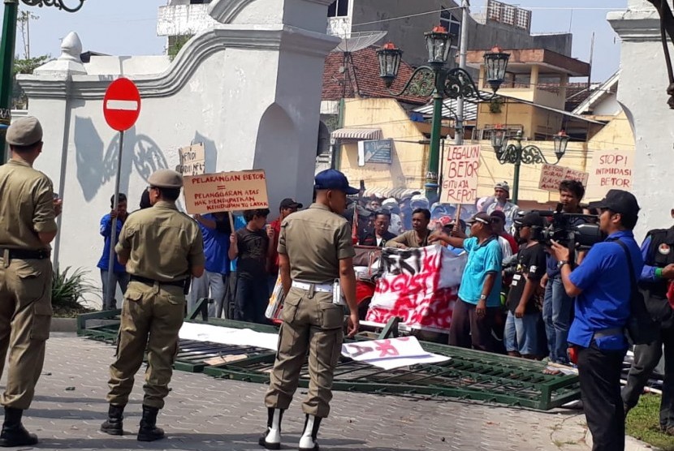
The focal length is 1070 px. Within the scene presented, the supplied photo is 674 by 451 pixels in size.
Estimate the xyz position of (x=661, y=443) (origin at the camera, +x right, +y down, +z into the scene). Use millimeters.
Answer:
(2518, 1692, 8297)

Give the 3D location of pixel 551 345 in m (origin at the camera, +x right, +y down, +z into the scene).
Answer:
(2.40, 1.34, 11.92)

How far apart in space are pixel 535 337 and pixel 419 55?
4231 centimetres

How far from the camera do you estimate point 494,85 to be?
19.8 meters

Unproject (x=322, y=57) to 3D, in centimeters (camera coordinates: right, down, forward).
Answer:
(-19, -221, 1405)

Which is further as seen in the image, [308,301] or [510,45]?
[510,45]

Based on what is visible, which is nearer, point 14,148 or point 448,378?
point 14,148

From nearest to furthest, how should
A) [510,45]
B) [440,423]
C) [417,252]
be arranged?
[440,423]
[417,252]
[510,45]

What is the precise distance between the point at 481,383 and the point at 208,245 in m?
4.20

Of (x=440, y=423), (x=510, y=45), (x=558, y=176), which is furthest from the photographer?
(x=510, y=45)

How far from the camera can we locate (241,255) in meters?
13.0

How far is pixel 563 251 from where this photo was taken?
723 centimetres

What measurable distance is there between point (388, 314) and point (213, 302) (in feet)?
7.28

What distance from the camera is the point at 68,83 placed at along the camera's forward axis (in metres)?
15.8

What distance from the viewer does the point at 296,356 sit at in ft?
24.7

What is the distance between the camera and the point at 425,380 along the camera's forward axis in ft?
35.3

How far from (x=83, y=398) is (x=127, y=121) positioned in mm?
5619

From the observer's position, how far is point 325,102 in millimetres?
48750

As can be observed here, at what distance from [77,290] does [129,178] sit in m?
1.79

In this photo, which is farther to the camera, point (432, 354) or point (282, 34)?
point (282, 34)

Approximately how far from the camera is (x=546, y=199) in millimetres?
46031

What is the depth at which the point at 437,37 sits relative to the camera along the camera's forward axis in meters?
17.3

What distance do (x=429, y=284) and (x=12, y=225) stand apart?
280 inches
